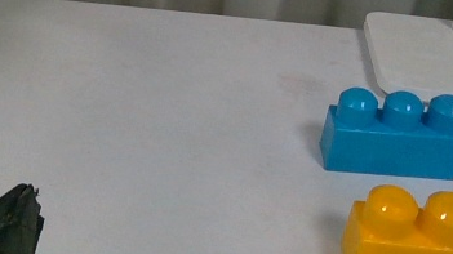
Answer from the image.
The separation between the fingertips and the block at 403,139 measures 11.2 inches.
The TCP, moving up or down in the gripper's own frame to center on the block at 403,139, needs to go 5.1 inches down.
